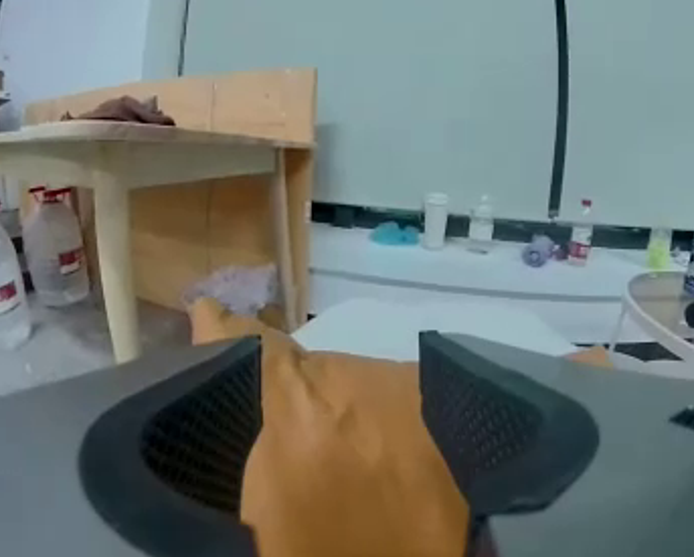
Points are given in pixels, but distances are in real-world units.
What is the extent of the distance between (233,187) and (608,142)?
144.0 cm

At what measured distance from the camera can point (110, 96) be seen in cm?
101.0

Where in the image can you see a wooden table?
[154, 142]

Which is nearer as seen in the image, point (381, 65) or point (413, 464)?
point (413, 464)

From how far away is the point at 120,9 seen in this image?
0.867 metres

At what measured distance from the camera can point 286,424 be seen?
0.189m

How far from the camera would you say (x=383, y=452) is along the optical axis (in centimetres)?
19.3

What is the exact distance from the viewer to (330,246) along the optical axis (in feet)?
3.621

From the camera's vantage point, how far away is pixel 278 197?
900 mm

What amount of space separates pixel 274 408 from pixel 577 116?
4.317 feet

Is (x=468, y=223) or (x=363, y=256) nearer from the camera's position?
(x=363, y=256)

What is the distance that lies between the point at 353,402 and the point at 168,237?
3.982 feet

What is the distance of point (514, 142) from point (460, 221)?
38.0 centimetres

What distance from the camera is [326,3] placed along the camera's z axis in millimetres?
900

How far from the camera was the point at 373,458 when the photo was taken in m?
0.189

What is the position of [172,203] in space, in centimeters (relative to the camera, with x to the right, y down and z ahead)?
(-69.9, -26.9, 109.0)

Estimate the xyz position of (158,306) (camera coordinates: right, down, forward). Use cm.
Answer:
(-82.6, 16.2, 126.1)
